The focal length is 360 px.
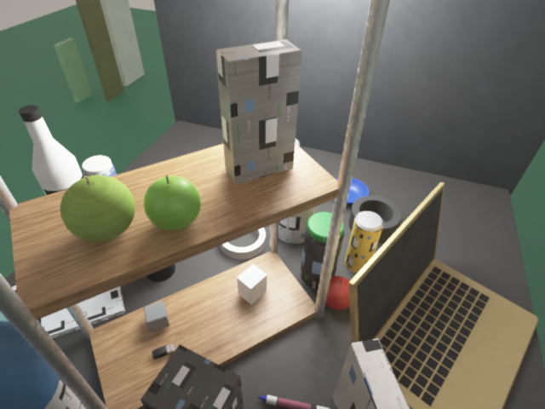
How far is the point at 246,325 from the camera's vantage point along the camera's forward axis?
2.113 feet

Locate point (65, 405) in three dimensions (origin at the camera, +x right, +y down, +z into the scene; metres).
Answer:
(-0.255, 0.246, 0.448)

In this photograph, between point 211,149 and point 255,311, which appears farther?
point 255,311

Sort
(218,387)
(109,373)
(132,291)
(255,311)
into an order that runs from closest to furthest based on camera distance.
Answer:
(218,387) < (109,373) < (255,311) < (132,291)

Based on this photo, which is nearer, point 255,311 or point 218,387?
point 218,387

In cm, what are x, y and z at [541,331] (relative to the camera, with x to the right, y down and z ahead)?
(122.5, 57.6, 166.2)

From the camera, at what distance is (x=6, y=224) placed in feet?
6.833

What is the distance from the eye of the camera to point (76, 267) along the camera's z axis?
0.368m

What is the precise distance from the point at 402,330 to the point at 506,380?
0.169 metres

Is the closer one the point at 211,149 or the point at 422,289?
the point at 211,149

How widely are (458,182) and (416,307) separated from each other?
0.453m

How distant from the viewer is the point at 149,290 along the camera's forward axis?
0.712m

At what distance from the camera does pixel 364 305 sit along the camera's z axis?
21.63 inches

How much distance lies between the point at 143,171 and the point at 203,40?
0.639m

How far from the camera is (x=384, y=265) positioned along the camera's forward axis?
1.850 feet

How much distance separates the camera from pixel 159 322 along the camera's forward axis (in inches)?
24.43

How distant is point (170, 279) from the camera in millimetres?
732

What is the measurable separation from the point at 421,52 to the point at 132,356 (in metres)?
0.853

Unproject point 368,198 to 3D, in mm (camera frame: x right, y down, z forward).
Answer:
(225, -15, 856)

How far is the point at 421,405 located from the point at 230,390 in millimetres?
337

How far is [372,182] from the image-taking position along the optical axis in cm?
97.5

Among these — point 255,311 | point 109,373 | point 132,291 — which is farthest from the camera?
point 132,291

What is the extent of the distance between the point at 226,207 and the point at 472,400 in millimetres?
489
